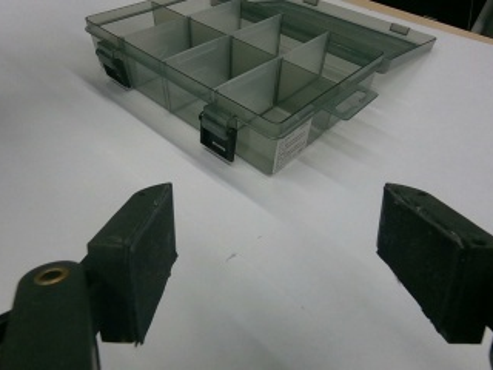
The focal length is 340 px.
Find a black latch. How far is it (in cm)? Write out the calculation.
Location: (216, 134)
Edges: (200, 123), (235, 146)
Size in pixels = √((235 - 200)² + (146 - 123)²) = 42 px
Real size ≈ 2.6 cm
Distance from the camera = focal length · real size / size in pixels = 340 · 2.6 / 42 = 21.0 cm
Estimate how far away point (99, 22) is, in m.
0.263
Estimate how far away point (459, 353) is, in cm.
14.1
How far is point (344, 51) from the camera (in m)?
0.265
